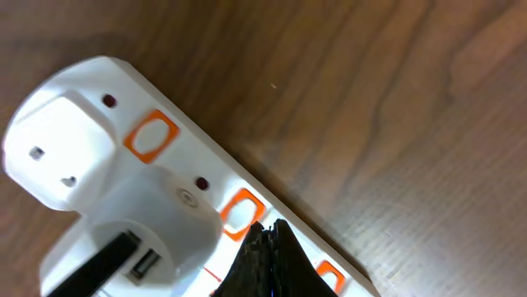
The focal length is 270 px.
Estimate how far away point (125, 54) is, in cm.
13.7
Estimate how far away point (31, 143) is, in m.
0.117
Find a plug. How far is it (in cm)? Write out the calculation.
Pixel: (59, 144)
Edges: (15, 116), (100, 183)
Apparent size = sqrt((100 - 15)^2 + (183 - 116)^2) = 108 px
True size: about 4.9 cm
Distance = focal length * true size / apparent size = 270 * 4.9 / 108 = 12.2 cm
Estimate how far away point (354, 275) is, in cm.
13.5
